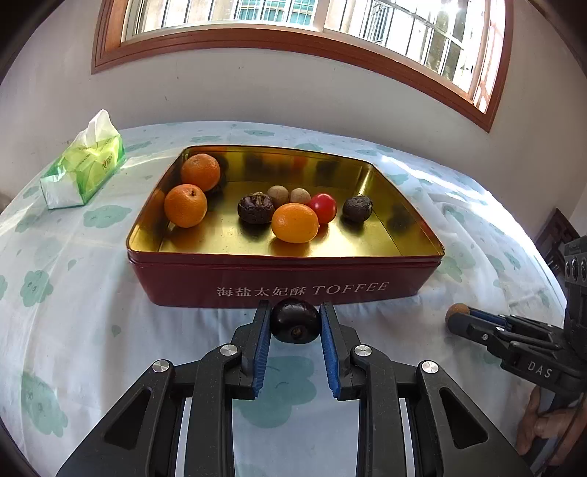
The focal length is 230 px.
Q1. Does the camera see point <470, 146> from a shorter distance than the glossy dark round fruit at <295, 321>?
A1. No.

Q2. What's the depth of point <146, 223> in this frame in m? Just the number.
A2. 0.138

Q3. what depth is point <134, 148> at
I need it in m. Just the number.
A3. 0.326

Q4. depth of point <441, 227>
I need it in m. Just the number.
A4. 0.279

